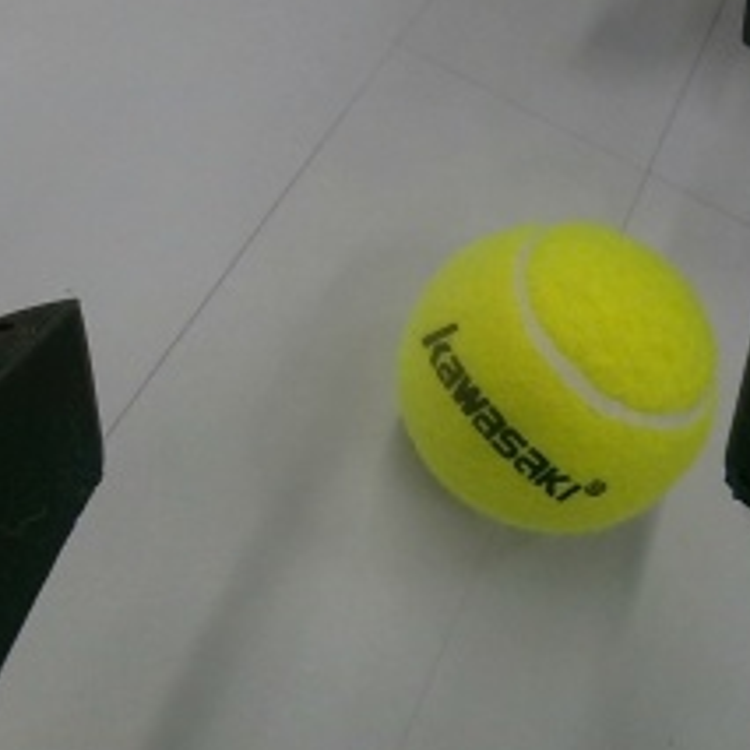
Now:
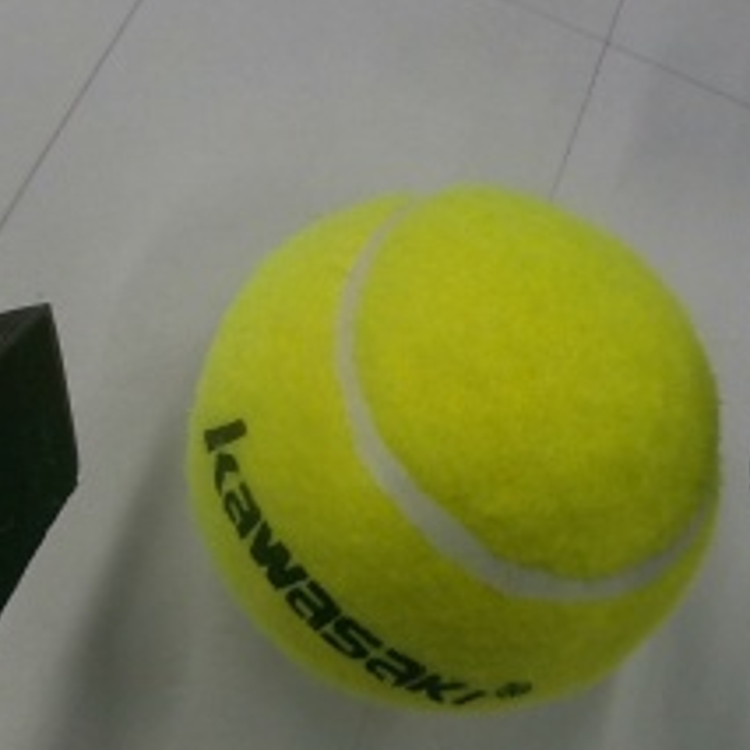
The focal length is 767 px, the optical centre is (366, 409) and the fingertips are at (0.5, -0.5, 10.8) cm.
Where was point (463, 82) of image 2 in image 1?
[550, 189]
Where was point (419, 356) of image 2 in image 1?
[561, 287]
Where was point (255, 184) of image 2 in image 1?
[413, 236]
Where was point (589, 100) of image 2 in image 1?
[634, 210]
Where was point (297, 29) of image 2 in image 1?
[443, 147]
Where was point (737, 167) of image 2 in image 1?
[739, 262]
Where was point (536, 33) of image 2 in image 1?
[600, 163]
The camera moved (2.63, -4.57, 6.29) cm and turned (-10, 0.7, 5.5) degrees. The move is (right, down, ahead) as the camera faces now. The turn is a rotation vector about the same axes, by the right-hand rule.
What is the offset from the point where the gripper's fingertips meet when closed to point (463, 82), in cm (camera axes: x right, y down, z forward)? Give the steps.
In image 1: (550, 189)
Lens distortion: small
Without the rotation = (550, 189) rotated by (10, -0.7, -5.5) degrees = (523, 18)
Shift in y = 18 − 82 = -64 px
Pixels from centre = 18 − 409 = -391 px
Depth = (focal length × move down − pixels from centre × move ahead) / shift = (767 × (-4.57) − (-391) × 6.29) / (-64) = (-3505.19 − (-2459.39)) / (-64) = -1045.8 / (-64) = 16.3 cm
Right of the camera = (x − centre x) × depth / focal length = (463 − 366) × 16.3 / 767 = 2.1 cm
Down from the camera = (y − centre y) × depth / focal length = (82 − 409) × 16.3 / 767 = -6.9 cm
From the fingertips = (right, down, depth) − fingertips = (2.1, -6.9, 16.3) − (0.5, -0.5, 10.8) = (1.6, -6.4, 5.5) cm
Between the fingers? no
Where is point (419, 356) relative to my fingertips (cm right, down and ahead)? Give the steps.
In image 1: (561, 287)
Lens distortion: small
Without the rotation = (561, 287) rotated by (10, -0.7, -5.5) degrees = (540, 126)
Shift in y = 126 − 356 = -230 px
Pixels from centre = 126 − 409 = -283 px
Depth = (focal length × move down − pixels from centre × move ahead) / shift = (767 × (-4.57) − (-283) × 6.29) / (-230) = (-3505.19 − (-1780.07)) / (-230) = -1725.12 / (-230) = 7.5 cm
Right of the camera = (x − centre x) × depth / focal length = (419 − 366) × 7.5 / 767 = 0.5 cm
Down from the camera = (y − centre y) × depth / focal length = (356 − 409) × 7.5 / 767 = -0.5 cm
From the fingertips = (right, down, depth) − fingertips = (0.5, -0.5, 7.5) − (0.5, -0.5, 10.8) = (0.0, 0.0, -3.3) cm
Between the fingers? maybe
